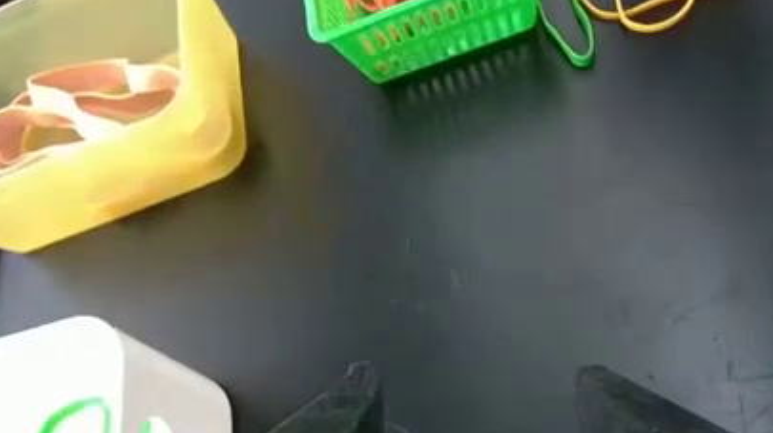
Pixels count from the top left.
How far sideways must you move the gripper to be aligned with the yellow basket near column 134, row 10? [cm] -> 18.3 cm to the left
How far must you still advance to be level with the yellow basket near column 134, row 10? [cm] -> About 29.9 cm
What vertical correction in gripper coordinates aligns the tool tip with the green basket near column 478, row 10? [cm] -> 7.7 cm up
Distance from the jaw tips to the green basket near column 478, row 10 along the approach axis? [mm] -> About 219 mm
